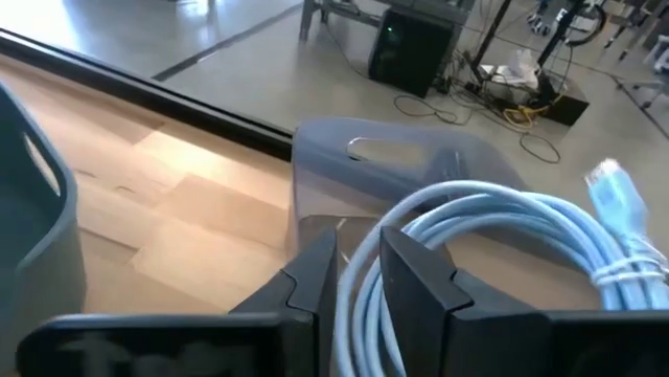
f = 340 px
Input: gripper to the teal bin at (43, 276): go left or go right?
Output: left
